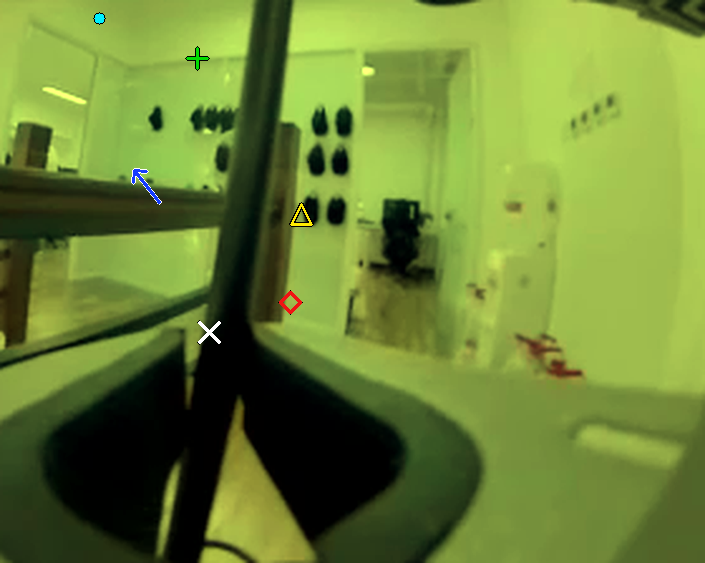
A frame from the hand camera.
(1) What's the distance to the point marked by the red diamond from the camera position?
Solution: 338 centimeters.
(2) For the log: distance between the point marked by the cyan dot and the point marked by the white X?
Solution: 396 centimeters.
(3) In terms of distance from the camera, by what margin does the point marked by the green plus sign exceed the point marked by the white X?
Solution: 274 centimeters.
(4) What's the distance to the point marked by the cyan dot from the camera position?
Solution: 238 centimeters.
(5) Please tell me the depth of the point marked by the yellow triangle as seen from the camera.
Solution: 320 centimeters.
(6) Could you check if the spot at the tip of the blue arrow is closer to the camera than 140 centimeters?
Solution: No.
